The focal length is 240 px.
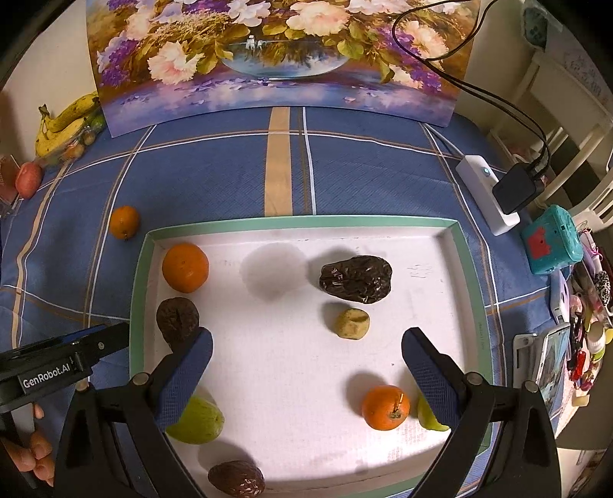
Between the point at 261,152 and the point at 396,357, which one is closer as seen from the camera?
the point at 396,357

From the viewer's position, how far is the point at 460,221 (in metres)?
0.227

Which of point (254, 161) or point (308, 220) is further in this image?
point (254, 161)

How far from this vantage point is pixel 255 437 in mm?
141

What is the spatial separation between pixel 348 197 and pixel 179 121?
277mm

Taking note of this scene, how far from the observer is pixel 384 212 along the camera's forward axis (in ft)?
0.720

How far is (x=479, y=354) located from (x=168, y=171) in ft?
1.229

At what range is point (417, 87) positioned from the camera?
0.822 ft

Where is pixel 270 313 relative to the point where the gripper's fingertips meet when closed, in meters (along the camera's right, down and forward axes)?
(-0.028, 0.003, 0.049)

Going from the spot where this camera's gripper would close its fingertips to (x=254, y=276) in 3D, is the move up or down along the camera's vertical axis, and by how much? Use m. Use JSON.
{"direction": "up", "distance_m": 0.026}

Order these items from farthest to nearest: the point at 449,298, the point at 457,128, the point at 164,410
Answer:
1. the point at 457,128
2. the point at 449,298
3. the point at 164,410

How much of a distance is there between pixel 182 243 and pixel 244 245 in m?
0.054

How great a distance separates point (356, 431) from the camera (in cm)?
14.7

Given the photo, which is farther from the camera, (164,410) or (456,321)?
(456,321)

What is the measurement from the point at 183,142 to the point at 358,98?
250mm

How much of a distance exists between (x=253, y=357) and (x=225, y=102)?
12.81 inches

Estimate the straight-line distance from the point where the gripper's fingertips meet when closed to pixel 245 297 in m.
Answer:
0.073

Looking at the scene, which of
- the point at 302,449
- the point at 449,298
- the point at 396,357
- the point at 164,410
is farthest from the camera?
the point at 449,298

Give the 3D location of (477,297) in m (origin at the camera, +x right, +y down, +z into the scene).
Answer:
(0.155, 0.031, 0.169)

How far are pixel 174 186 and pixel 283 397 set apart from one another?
230 millimetres

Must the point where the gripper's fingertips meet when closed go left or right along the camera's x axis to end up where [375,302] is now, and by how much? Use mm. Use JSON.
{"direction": "right", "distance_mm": 51}

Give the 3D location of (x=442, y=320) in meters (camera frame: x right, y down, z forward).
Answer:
(0.125, 0.053, 0.185)

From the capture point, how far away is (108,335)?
11.5 cm

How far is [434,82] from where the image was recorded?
23.7cm

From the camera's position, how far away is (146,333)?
153mm

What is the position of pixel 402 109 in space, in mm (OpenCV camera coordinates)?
(150, -238, 285)

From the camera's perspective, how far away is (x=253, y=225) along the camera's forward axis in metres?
0.182
